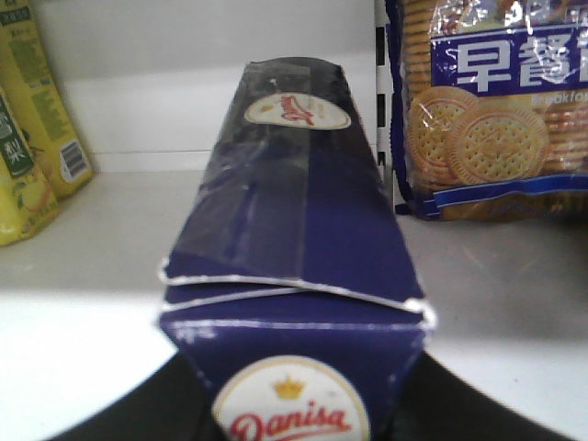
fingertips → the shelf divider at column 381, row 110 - 275 mm
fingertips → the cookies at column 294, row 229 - 53 mm
